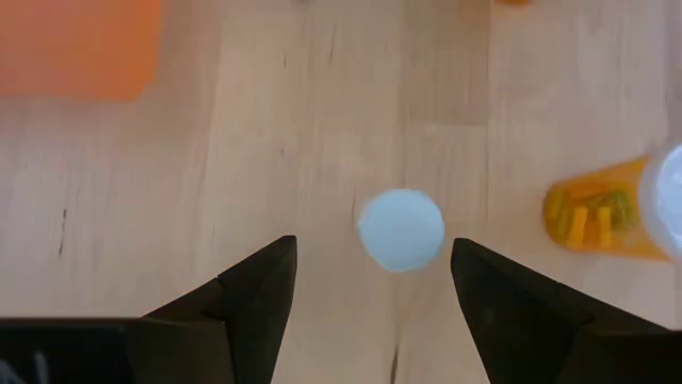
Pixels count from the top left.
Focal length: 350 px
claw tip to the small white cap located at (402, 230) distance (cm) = 1.2
